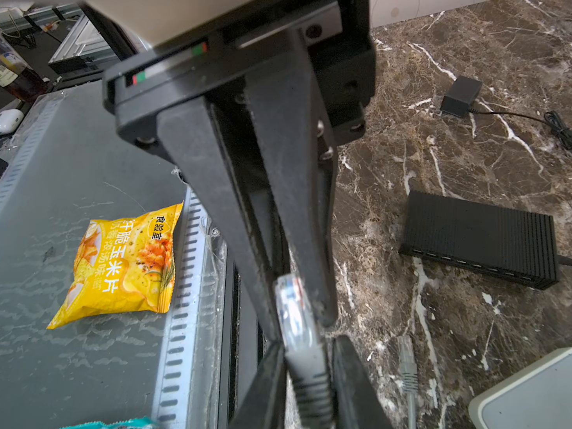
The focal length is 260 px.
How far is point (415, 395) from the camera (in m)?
0.233
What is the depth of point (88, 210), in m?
0.402
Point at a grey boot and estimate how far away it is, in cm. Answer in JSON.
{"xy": [310, 374], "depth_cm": 8.2}
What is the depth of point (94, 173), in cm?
44.1
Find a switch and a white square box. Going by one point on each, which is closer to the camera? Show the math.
Switch: at (479, 238), depth ≈ 26.9 cm
White square box: at (560, 395), depth ≈ 20.5 cm
Depths: 20.5 < 26.9
Closer to the camera: white square box
